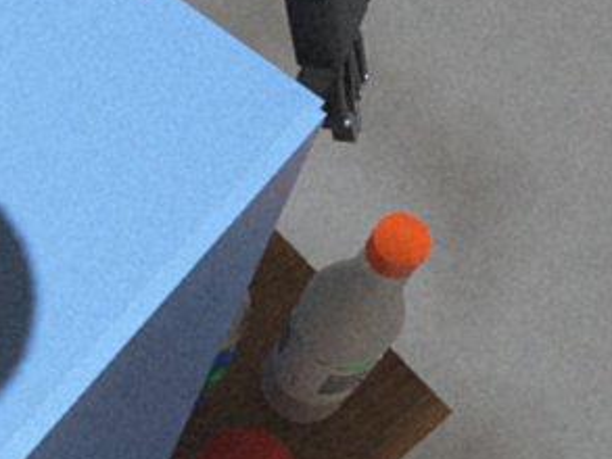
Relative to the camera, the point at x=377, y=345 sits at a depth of 68.8 cm.
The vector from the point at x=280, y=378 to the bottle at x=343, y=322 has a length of 11.1 cm.
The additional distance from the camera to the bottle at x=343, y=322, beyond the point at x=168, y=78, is 32.4 cm.
